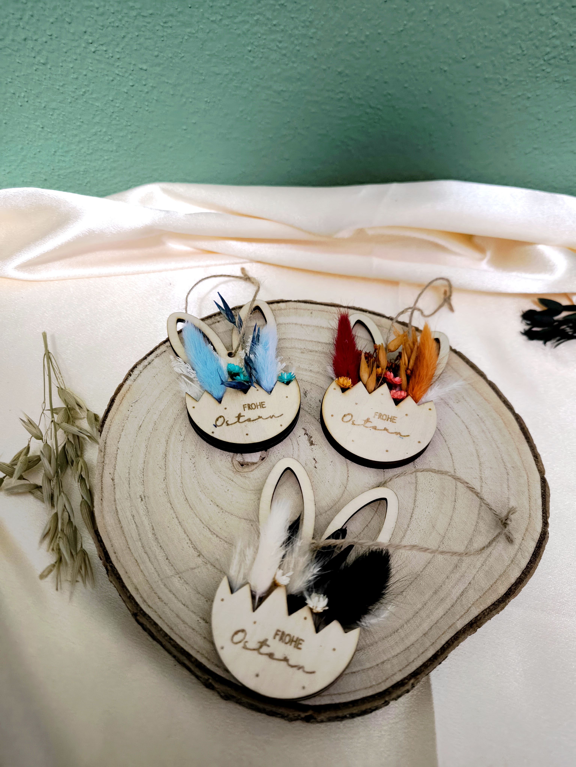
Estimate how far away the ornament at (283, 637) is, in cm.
25.9
